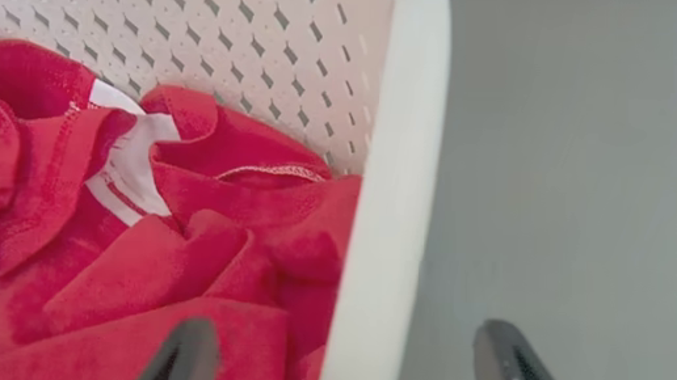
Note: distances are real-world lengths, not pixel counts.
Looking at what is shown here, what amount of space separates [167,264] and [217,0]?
80mm

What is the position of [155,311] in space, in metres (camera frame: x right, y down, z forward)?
(-0.041, 0.027, 0.141)

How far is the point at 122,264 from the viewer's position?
146 mm

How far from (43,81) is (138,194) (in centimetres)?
5.7

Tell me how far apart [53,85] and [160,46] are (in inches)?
1.60

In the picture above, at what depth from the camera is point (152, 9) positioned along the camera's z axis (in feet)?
0.649

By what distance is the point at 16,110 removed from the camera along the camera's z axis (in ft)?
0.717

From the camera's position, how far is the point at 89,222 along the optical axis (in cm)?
19.2

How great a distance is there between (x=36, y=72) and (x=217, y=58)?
0.213 feet

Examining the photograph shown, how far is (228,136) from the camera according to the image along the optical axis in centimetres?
20.1

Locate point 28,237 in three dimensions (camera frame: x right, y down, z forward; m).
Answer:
(-0.092, 0.014, 0.191)

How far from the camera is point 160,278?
142 millimetres

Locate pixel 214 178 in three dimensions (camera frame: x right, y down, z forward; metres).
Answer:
(-0.037, -0.003, 0.194)

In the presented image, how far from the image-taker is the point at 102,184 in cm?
19.5

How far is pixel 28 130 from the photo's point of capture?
206 mm

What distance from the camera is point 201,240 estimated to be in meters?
0.151
